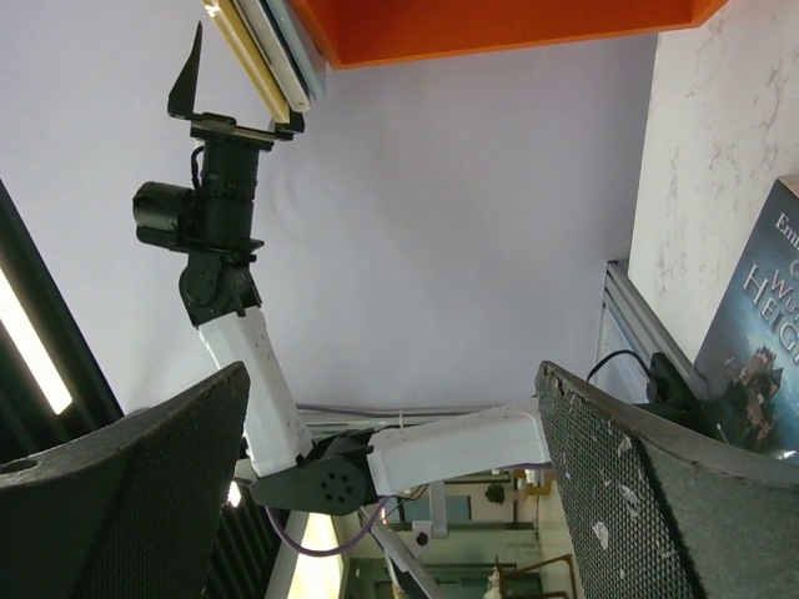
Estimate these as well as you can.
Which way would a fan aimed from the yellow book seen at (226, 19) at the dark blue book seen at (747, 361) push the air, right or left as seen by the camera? right
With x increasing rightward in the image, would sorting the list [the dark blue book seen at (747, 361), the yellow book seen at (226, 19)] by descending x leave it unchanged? yes
